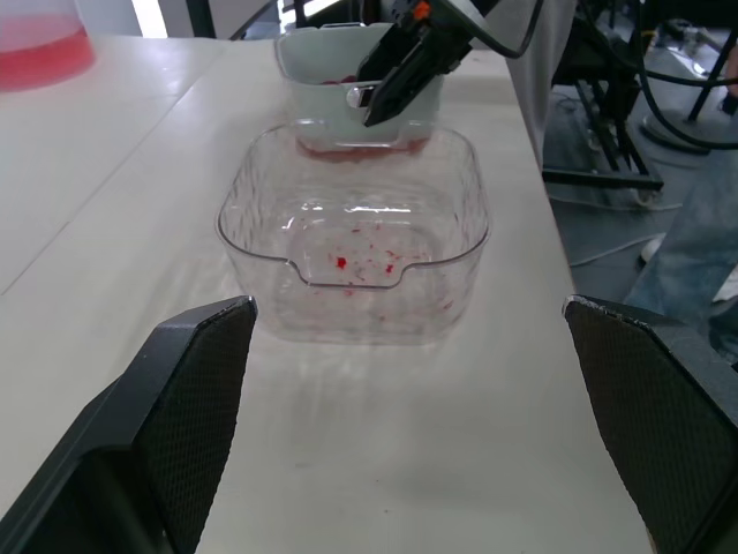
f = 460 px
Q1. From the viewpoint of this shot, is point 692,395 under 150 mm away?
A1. yes

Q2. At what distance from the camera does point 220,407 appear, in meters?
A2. 0.079 m

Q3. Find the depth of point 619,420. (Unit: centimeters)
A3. 7.9 cm

